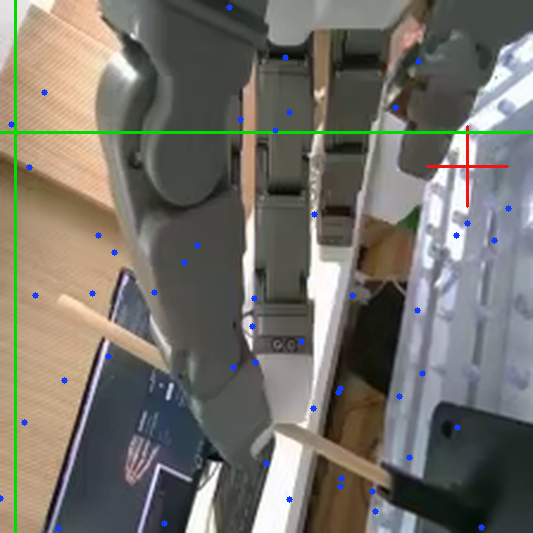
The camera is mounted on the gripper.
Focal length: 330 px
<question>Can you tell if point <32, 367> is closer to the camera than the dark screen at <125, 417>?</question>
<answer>No.</answer>
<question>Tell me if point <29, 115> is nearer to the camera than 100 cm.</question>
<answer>No.</answer>
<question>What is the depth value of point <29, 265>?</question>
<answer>228 cm.</answer>
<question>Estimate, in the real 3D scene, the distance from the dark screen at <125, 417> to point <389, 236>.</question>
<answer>155 cm.</answer>
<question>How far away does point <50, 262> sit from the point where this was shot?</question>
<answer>231 cm.</answer>
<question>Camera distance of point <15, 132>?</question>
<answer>192 cm.</answer>
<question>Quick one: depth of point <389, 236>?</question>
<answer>187 cm.</answer>
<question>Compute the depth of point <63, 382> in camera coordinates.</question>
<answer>225 cm.</answer>
